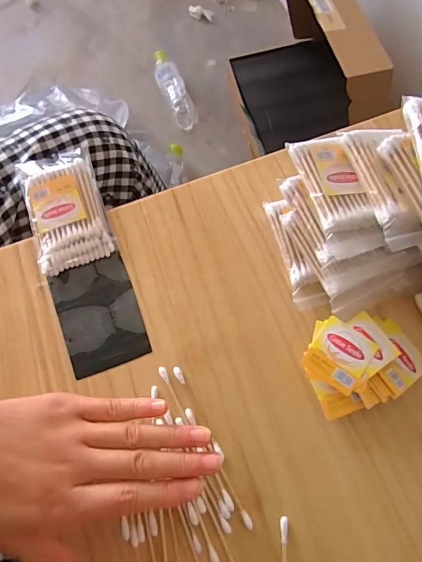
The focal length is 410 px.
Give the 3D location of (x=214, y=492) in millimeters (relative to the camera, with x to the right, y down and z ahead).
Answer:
(3, 143, 279)

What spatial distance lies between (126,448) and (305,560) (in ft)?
0.453

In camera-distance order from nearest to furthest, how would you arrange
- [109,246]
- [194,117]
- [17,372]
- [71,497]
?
1. [71,497]
2. [17,372]
3. [109,246]
4. [194,117]

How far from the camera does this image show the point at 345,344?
0.293 meters

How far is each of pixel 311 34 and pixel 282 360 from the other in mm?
922

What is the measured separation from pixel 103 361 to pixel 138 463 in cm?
8.8

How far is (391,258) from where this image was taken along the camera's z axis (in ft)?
0.983

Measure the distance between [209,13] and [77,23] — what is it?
370mm

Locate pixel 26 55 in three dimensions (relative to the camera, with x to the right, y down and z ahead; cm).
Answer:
(-50.3, -61.4, 112.3)

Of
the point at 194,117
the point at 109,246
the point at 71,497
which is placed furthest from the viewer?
the point at 194,117

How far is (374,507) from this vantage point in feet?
0.903

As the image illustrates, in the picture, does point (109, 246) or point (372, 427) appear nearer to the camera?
point (372, 427)

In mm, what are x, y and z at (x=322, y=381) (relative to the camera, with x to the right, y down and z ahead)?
(78, 70, 287)

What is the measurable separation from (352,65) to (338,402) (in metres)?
0.578

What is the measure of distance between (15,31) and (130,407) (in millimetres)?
1276

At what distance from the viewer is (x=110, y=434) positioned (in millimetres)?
258

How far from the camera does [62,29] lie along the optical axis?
115.1 cm

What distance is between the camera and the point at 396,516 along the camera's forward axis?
0.274m

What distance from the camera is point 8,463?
237 mm

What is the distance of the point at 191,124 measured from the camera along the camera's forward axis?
1.002 meters

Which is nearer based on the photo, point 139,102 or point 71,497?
point 71,497

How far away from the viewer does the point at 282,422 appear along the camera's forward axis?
29.4 centimetres

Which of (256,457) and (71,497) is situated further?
(256,457)
